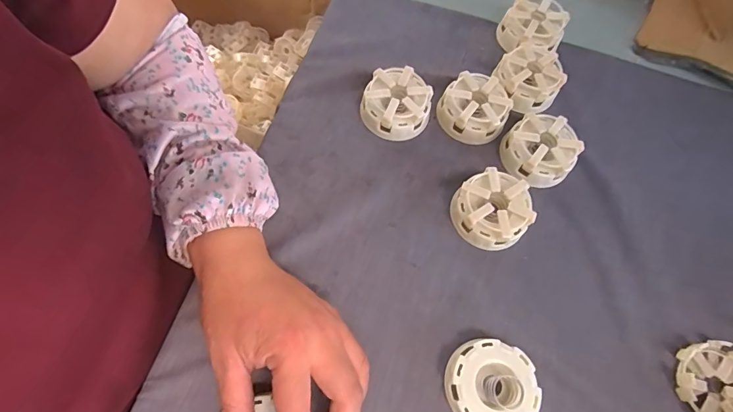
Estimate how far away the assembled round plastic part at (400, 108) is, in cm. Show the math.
Endpoints: (396, 67), (396, 141)
Real size ~ 7.0 cm
Apparent size = 141 - 67 = 74 px
Focal length ~ 410 px
Distance = focal length * real size / apparent size = 410 * 7.0 / 74 = 38.8 cm
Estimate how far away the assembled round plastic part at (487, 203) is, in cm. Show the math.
Endpoints: (449, 213), (537, 213)
Real size ~ 7.6 cm
Apparent size = 537 - 449 = 88 px
Distance = focal length * real size / apparent size = 410 * 7.6 / 88 = 35.4 cm
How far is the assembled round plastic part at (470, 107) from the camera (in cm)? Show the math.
Endpoints: (436, 106), (512, 106)
Real size ~ 7.4 cm
Apparent size = 512 - 436 = 76 px
Distance = focal length * real size / apparent size = 410 * 7.4 / 76 = 39.9 cm
